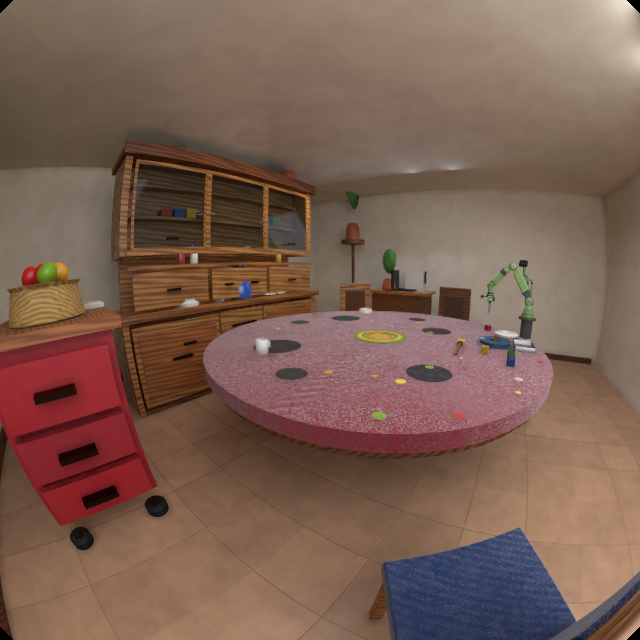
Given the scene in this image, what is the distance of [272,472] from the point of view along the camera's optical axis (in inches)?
60.92

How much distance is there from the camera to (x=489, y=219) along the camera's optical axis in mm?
3587

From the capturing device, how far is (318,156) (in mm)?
2939

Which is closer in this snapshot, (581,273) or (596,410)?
(596,410)

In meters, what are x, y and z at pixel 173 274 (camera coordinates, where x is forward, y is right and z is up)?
(2.186, -1.349, 0.419)

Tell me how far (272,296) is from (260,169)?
1.578 m

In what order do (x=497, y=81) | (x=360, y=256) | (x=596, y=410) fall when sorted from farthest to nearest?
1. (x=360, y=256)
2. (x=596, y=410)
3. (x=497, y=81)

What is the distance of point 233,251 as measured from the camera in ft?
8.995

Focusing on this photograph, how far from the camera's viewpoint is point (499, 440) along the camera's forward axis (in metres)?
1.659

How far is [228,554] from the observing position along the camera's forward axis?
88.5 centimetres

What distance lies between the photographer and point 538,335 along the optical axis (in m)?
3.367

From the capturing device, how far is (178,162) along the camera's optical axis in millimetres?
2048

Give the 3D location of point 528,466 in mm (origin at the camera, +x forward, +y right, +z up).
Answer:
(1284, 1480, -1040)

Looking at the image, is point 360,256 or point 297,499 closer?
point 297,499

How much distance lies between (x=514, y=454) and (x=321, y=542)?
152.0 cm

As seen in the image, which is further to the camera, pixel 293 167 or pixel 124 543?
pixel 293 167

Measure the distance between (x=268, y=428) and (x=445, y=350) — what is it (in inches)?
47.54

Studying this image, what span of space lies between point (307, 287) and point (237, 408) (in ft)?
9.470

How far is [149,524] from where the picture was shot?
94.8cm

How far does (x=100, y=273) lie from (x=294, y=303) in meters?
2.613

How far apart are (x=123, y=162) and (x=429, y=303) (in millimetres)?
4374

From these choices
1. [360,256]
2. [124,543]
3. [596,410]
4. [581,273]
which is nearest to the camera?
[124,543]

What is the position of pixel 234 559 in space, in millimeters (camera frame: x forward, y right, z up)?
(861, -406, -1137)
